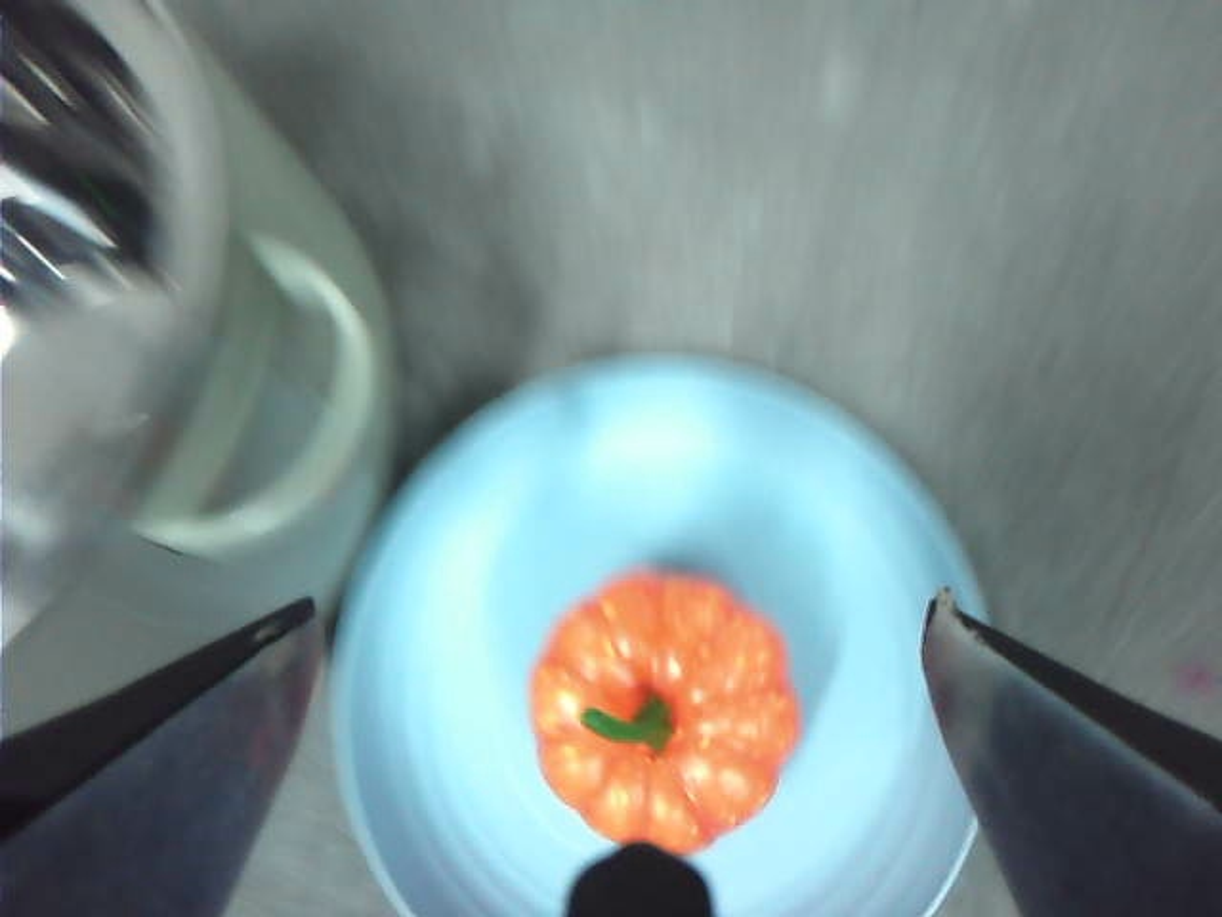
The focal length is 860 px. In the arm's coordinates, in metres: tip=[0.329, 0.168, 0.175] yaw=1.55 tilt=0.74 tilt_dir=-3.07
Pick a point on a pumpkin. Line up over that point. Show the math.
Pumpkin: at (663, 709)
Going straight down, the gripper lands at: (652, 693)
Offset right in the picture ≈ 0.003 m
Offset up in the picture ≈ -0.005 m
Picture right, in the arm's axes = (cos(yaw), sin(yaw)) = (cos(1.55), sin(1.55)) = (0.021, 1.000)
Picture up, in the arm's axes = (-sin(yaw), cos(yaw)) = (-1.000, 0.021)
Move = offset right × picture right + offset up × picture up = 0.003 × (0.021, 1.000) + (-0.005) × (-1.000, 0.021) = (0.005, 0.003) m
Goal = tip + move = (0.329, 0.168) + (0.005, 0.003) = (0.334, 0.171) m
Length of the move = √(0.005² + 0.003²) = 0.006 m
Lined up already (within 0.02 m)? 0.006 < 0.02, so yes
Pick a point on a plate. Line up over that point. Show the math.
Plate: at (611, 461)
Going straight down, the gripper lands at: (652, 693)
Offset right in the picture ≈ -0.017 m
Offset up in the picture ≈ 0.085 m
Picture right, in the arm's axes = (cos(yaw), sin(yaw)) = (cos(1.55), sin(1.55)) = (0.021, 1.000)
Picture up, in the arm's axes = (-sin(yaw), cos(yaw)) = (-1.000, 0.021)
Move = offset right × picture right + offset up × picture up = -0.017 × (0.021, 1.000) + 0.085 × (-1.000, 0.021) = (-0.085, -0.015) m
Goal = tip + move = (0.329, 0.168) + (-0.085, -0.015) = (0.244, 0.153) m
Length of the move = √((-0.085)² + (-0.015)²) = 0.086 m
Lined up already (within 0.02 m)? 0.086 ≥ 0.02, so no
